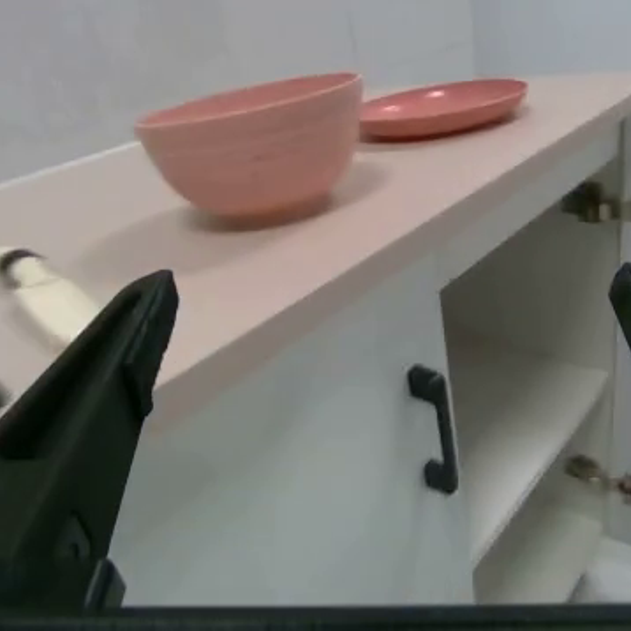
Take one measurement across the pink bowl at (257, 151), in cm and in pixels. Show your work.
Real span: about 12.6 cm
Opposite edges: (158, 170), (356, 133)
Span in the image = sqrt((356 - 158)^2 + (170 - 133)^2) = 201 px
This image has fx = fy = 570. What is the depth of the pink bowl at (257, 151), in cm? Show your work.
Depth = focal length * real span / span in the image = 570 * 12.6 / 201 = 35.7 cm
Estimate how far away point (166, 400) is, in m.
0.23
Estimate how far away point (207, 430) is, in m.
0.26
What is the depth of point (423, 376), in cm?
37.6
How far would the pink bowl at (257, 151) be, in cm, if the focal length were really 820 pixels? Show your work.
Depth = focal length * real span / span in the image = 820 * 12.6 / 201 = 51.4 cm
